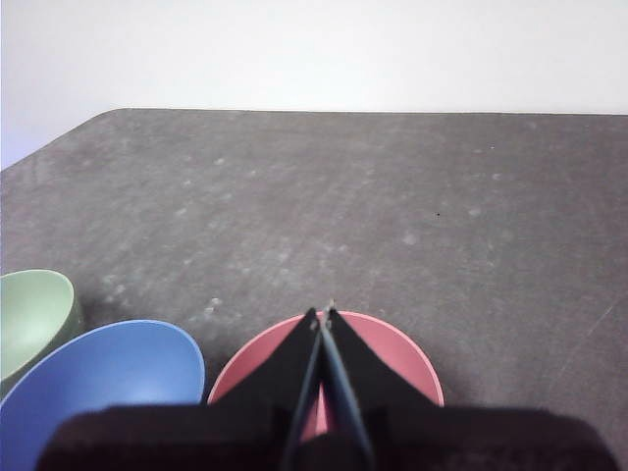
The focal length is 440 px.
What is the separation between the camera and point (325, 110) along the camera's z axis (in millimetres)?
837

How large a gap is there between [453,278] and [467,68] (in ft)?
1.35

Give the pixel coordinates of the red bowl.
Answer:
[392,357]

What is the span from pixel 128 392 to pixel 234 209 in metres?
0.29

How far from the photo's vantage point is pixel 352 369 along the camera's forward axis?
9.2 cm

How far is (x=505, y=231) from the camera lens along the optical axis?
1.599 feet

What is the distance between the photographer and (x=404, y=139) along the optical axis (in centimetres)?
69.5

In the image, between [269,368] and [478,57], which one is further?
[478,57]

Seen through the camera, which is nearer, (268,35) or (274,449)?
(274,449)

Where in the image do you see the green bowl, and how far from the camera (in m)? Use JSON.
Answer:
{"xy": [34, 314], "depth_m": 0.447}

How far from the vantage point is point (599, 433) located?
307 mm

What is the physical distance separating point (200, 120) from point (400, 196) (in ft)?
1.65

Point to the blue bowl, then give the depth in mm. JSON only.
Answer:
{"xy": [103, 377], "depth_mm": 369}

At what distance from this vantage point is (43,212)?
0.68 m

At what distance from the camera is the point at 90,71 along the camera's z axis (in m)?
0.98

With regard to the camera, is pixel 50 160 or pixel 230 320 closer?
pixel 230 320

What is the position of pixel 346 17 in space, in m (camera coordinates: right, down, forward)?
(0.040, -0.352, 0.721)

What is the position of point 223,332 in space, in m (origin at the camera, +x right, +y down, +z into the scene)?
(-0.097, 0.096, 0.433)

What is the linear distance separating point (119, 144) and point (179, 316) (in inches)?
20.48

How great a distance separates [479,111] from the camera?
73.6 centimetres
